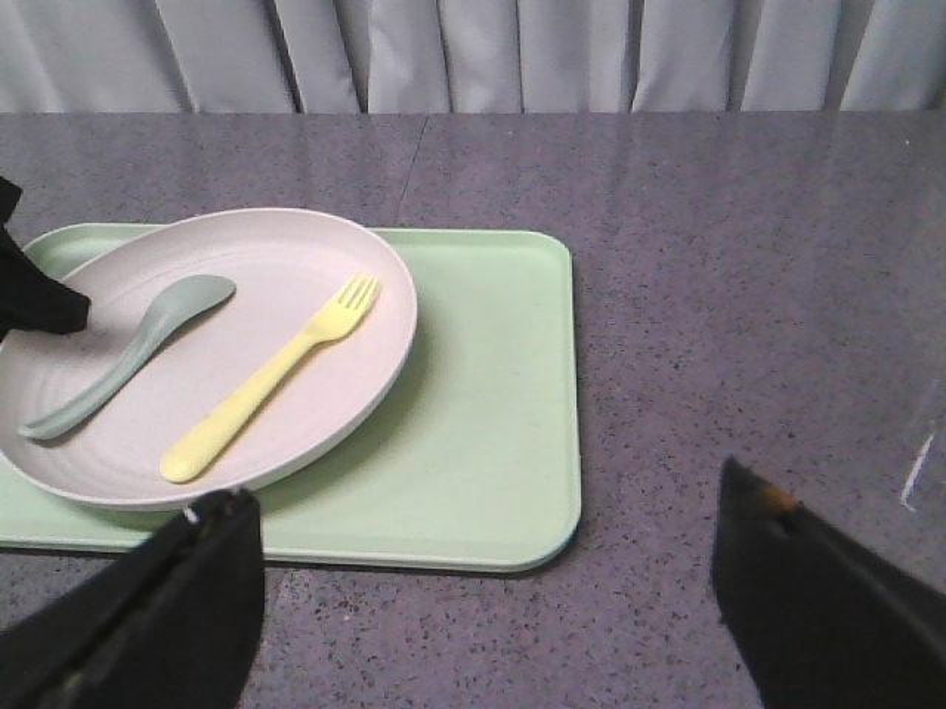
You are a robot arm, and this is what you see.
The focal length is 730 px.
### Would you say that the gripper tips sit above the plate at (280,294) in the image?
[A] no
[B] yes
A

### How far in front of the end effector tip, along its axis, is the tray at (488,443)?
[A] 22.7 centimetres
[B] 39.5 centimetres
A

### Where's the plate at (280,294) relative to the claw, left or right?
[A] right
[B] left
B

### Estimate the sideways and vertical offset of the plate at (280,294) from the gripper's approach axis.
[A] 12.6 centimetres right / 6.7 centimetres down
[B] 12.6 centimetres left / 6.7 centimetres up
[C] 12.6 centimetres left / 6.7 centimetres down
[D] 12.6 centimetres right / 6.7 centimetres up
C

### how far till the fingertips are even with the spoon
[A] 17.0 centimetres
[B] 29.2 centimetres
B

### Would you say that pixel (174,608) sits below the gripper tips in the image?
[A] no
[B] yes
B

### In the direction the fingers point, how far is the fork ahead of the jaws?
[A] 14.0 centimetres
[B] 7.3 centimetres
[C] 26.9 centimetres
C

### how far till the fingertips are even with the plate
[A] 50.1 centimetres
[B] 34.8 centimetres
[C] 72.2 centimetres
B

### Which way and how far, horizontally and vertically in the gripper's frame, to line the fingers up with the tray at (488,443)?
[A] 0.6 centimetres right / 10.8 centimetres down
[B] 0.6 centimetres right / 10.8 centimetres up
A

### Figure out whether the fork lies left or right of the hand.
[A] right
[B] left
B

